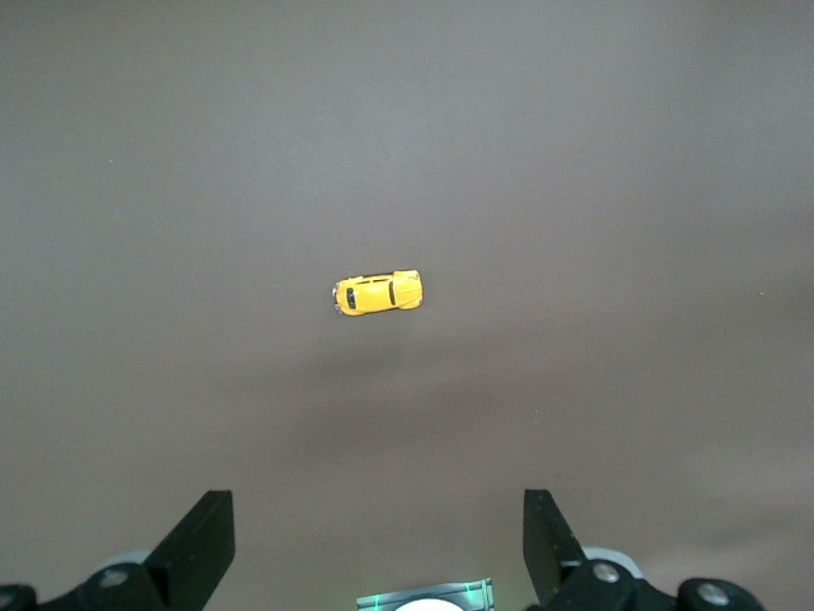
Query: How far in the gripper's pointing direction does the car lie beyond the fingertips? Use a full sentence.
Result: The forward distance from the fingertips along the gripper's pointing direction to the car is 17.2 inches.
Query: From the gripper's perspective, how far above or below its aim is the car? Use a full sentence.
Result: The vertical component of the car's offset from the gripper axis, in the wrist image, is 1.8 inches up.
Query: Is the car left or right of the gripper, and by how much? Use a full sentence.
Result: The lateral shift required before the jaws line up with the car is 1.2 inches left.
